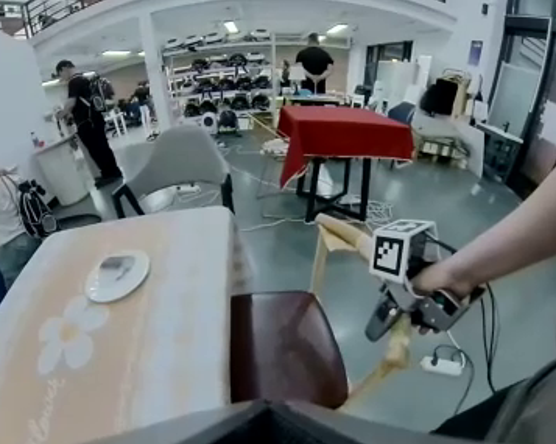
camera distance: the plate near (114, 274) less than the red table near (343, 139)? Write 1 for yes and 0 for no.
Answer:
1
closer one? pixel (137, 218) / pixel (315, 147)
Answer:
Pixel (137, 218)
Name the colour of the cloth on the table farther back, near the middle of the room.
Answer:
The cloth is red.
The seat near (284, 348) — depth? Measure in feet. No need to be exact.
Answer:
2 ft
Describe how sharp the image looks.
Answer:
The image is rather soft and lacks fine detail, especially in the background.
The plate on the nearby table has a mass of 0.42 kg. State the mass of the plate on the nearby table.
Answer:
The plate has a mass of 0.42 kg.
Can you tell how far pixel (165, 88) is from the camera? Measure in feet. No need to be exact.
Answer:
13 ft
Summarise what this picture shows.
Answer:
A hand holds a gripper device beside a chair and a table with a plate on it, in a large indoor workspace with a cloth-covered table, shelves and people in the background.
